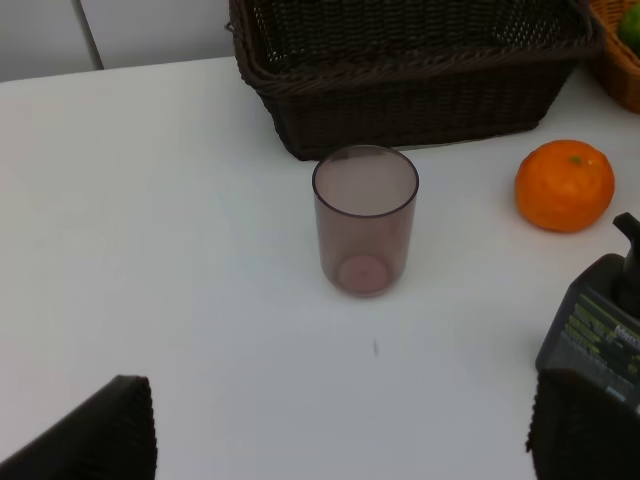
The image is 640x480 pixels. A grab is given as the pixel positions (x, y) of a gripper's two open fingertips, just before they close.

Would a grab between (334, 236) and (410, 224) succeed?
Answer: No

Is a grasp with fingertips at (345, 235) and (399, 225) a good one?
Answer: No

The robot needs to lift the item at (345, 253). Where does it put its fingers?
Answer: [[298, 207], [430, 210]]

